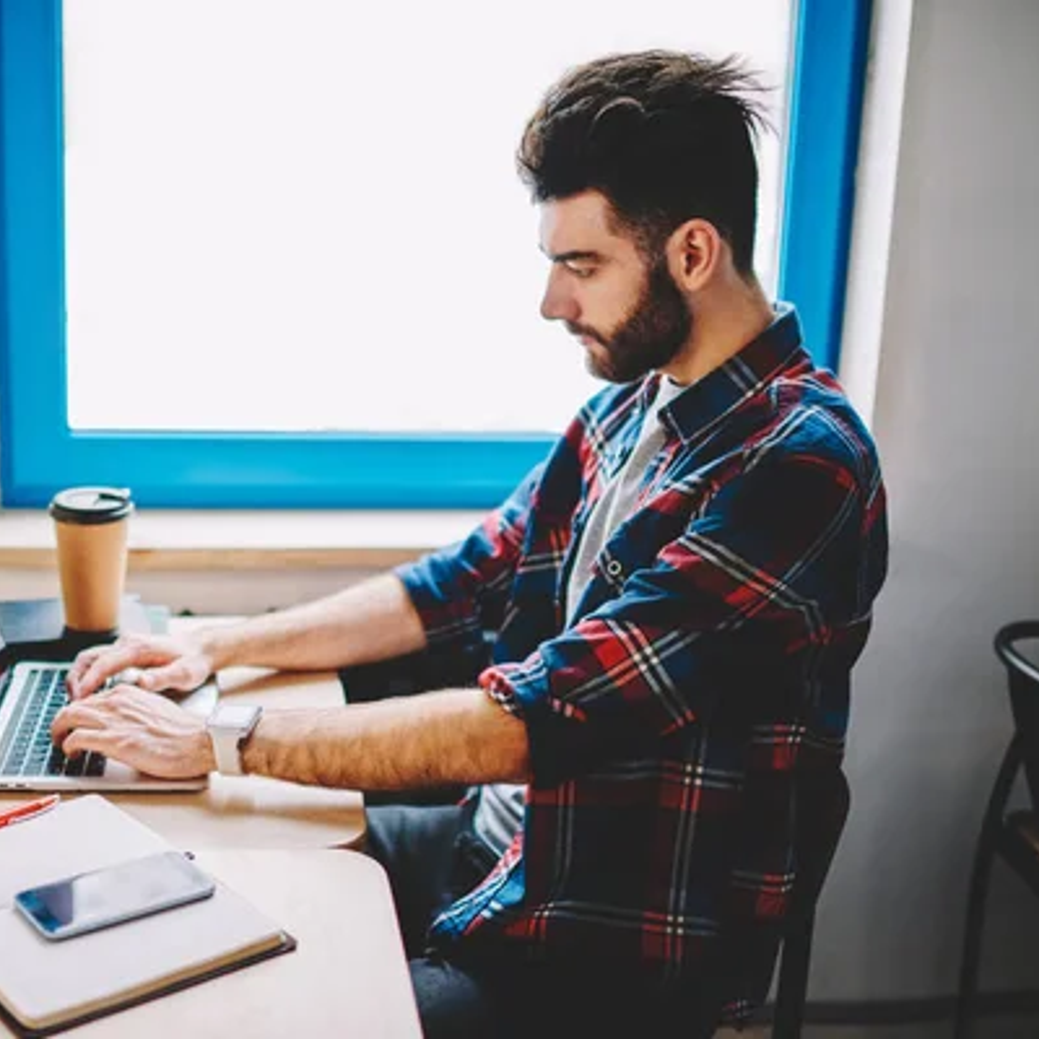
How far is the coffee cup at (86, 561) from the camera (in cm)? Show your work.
Edges: (93, 486), (82, 634)
True span across the line of sight ≈ 17.2 cm
Span in the image = √((93 − 82)² + (634 − 486)²) = 148 px
Focal length ≈ 1430 px
Distance from the camera = focal length × true span / span in the image = 1430 × 17.2 / 148 = 166.2 cm
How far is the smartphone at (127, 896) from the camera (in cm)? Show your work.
Edges: (26, 922), (203, 870)
True span across the line of sight ≈ 13.8 cm
Span in the image = √((203 − 26)² + (922 − 870)²) = 184 px
Distance from the camera = focal length × true span / span in the image = 1430 × 13.8 / 184 = 107.2 cm
